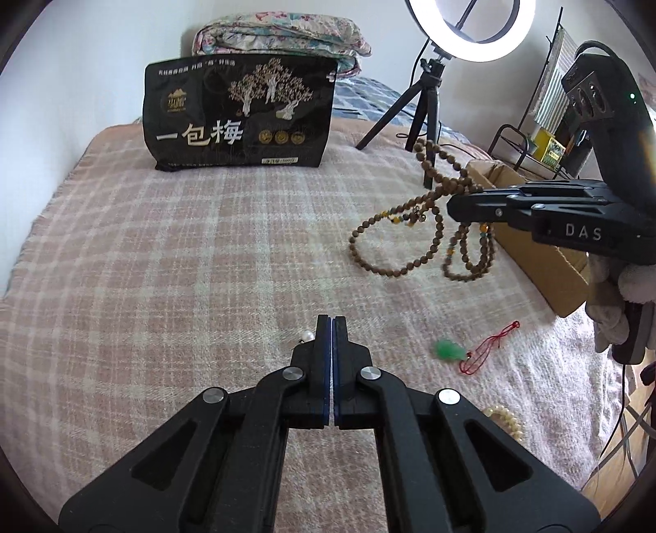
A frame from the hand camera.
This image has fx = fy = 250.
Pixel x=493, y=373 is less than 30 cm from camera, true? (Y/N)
Y.
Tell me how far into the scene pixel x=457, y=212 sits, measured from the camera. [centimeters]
15.2 cm.
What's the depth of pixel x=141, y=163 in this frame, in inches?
10.5 in.
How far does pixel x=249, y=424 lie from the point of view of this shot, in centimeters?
5.2 cm.
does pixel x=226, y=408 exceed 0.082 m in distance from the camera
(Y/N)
N.
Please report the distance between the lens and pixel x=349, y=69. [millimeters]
876 mm.
